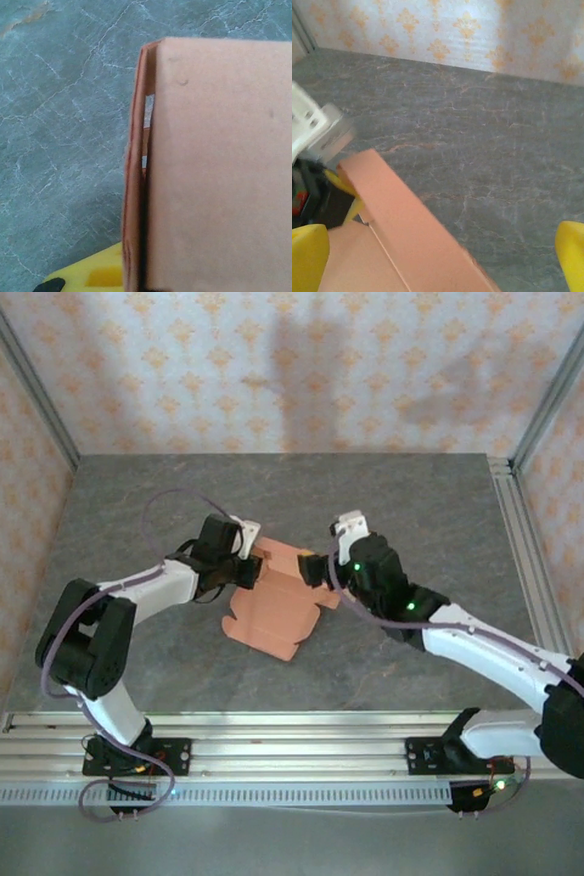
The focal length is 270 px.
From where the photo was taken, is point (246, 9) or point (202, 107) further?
point (246, 9)

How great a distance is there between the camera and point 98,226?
149mm

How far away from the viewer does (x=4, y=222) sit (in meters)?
0.14

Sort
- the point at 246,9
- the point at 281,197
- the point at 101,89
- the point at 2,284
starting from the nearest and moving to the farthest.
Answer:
the point at 281,197, the point at 2,284, the point at 101,89, the point at 246,9

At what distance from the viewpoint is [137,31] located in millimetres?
184

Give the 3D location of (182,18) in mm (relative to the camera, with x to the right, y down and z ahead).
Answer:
(27, -92, 193)

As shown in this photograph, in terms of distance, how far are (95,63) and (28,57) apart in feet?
0.14

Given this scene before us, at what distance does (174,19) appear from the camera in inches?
7.55

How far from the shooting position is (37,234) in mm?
143

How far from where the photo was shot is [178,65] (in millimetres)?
44

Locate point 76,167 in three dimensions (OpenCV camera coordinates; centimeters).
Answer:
(-4.1, 1.3, 15.5)

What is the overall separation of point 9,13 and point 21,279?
0.523 feet

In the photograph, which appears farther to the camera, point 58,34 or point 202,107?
point 58,34

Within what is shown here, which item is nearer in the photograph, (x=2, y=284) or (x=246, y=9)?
(x=2, y=284)

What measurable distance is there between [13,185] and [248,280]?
14.0cm

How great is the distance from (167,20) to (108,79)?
0.06 m

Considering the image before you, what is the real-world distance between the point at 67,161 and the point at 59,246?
1.82 inches

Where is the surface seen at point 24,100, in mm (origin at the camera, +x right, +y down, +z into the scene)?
(-72, -27, 159)

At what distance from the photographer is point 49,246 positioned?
0.467ft

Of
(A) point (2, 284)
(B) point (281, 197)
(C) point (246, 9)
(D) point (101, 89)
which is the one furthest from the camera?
(C) point (246, 9)

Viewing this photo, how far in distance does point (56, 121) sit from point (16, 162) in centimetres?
3.3

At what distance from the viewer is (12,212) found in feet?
0.47

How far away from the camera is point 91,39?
17.6cm
